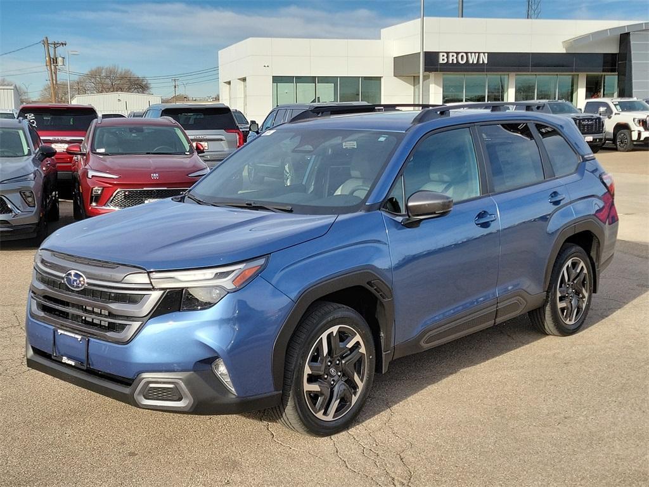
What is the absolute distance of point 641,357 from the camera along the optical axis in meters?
5.29

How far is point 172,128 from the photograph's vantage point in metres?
11.5

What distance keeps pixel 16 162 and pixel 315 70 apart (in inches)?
1390

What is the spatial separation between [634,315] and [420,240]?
309 cm

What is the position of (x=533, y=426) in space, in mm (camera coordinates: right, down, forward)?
(1204, 1054, 4113)

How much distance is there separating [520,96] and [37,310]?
43401mm

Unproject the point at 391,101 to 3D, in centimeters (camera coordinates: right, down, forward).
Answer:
(425, -896, 4491)

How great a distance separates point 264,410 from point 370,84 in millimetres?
42357

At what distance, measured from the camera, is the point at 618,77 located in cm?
4278

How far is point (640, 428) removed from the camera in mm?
4105

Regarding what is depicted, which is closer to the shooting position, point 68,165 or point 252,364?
point 252,364

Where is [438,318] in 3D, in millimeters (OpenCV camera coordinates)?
(720, 475, 4516)

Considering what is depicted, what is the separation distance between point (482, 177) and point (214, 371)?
2460mm

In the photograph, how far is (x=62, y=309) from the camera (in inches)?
149

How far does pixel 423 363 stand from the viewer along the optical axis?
516 centimetres

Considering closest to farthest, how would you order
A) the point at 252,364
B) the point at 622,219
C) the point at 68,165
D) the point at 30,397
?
1. the point at 252,364
2. the point at 30,397
3. the point at 622,219
4. the point at 68,165

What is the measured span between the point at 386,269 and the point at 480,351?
1.72 metres

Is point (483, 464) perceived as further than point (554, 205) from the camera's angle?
No

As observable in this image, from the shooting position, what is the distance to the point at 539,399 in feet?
14.8

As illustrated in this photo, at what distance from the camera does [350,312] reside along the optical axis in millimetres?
3943

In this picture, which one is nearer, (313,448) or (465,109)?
(313,448)

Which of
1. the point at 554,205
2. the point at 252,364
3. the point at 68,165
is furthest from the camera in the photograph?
the point at 68,165

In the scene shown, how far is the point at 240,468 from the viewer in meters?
3.62
